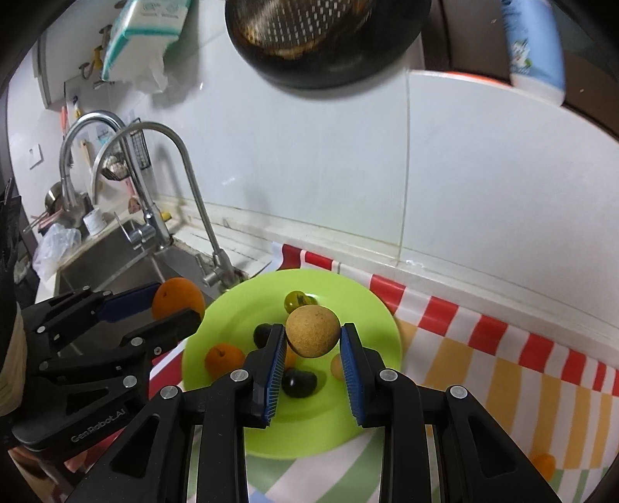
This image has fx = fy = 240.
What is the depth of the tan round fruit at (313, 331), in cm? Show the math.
True span ≈ 2.6 cm
Edges: (311, 304), (315, 357)
Apparent span = sqrt((315 - 311)^2 + (357 - 304)^2) = 53 px
Distance from the camera = focal length * true span / apparent span = 240 * 2.6 / 53 = 11.8 cm
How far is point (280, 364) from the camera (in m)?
0.097
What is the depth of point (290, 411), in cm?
17.9
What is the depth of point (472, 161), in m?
0.157
